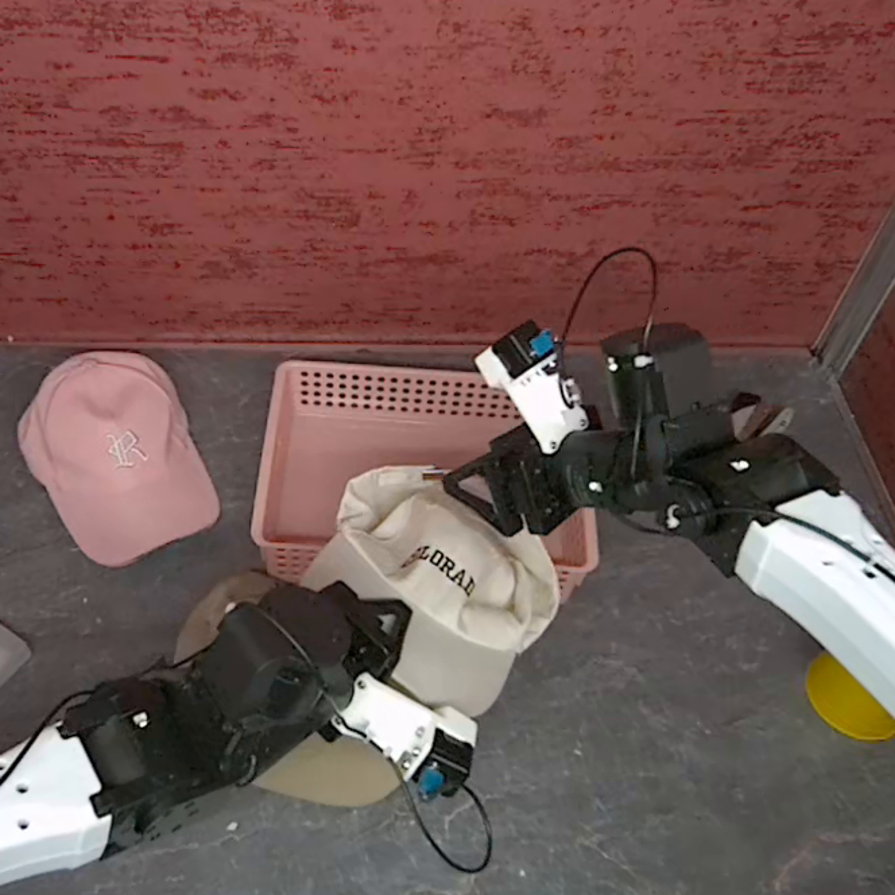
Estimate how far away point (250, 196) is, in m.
1.09
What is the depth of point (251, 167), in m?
1.06
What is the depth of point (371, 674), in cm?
63.8
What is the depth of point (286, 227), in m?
1.12
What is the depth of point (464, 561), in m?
0.78
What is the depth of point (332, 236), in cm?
113.6
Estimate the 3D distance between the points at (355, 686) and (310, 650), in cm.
12.3
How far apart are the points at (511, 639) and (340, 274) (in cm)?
55.9
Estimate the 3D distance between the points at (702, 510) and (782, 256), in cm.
71.9
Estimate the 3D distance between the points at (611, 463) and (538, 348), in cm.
9.7
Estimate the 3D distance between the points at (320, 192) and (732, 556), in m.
0.67
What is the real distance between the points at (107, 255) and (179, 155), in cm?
17.4
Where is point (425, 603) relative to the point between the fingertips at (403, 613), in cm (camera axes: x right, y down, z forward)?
1.7, -0.7, 0.9
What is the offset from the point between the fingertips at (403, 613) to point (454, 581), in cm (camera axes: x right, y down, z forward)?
4.2, -2.1, 2.6
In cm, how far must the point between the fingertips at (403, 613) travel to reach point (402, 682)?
6.5
